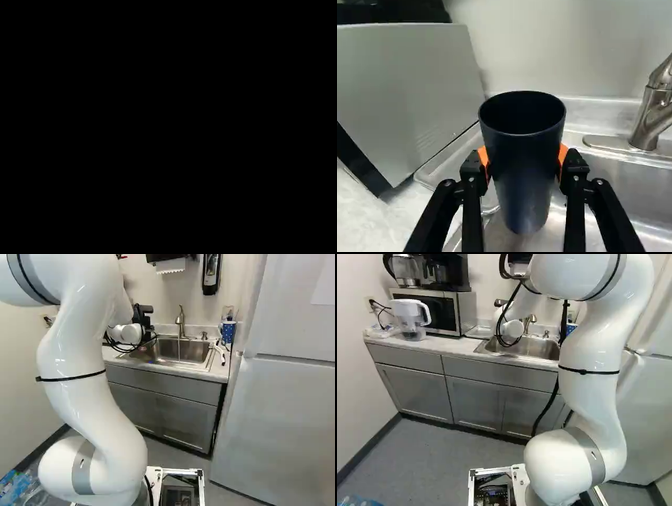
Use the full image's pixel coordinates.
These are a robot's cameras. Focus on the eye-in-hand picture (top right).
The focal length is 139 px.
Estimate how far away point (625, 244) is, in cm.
7.6
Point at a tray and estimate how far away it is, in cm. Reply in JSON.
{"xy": [456, 162], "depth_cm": 37.2}
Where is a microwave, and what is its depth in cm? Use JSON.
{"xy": [401, 89], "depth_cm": 27.6}
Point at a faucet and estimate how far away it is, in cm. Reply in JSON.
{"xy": [650, 116], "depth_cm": 28.1}
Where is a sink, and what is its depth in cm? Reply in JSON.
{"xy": [632, 193], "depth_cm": 34.1}
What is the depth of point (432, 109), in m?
0.340
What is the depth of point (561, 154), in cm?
14.5
